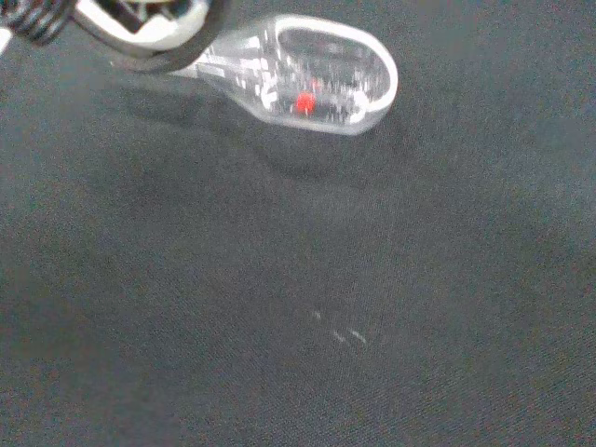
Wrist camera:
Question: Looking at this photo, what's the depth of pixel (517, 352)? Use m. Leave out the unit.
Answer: 0.186

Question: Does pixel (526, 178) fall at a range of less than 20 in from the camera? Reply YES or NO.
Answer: YES

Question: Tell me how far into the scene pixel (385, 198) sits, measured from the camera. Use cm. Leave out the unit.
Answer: 20.9

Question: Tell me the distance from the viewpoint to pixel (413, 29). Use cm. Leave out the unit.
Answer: 24.4

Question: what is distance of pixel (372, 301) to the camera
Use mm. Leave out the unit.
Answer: 192

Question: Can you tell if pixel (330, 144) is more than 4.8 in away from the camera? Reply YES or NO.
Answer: YES

